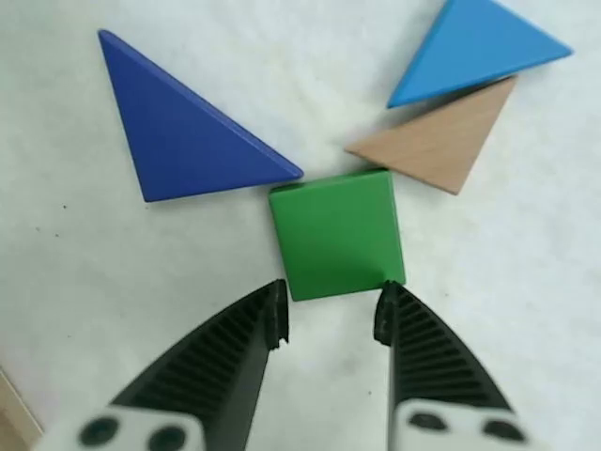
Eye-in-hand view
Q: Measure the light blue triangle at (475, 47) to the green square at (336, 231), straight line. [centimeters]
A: 5.9 centimeters
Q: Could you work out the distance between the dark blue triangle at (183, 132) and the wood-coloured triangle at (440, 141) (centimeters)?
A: 7.0 centimeters
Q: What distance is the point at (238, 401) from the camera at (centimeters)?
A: 8.8 centimeters
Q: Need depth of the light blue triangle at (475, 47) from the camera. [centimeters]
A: 10.4 centimeters
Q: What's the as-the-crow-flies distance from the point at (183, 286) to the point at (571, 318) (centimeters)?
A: 12.5 centimeters
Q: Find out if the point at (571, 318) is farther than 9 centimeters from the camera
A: yes
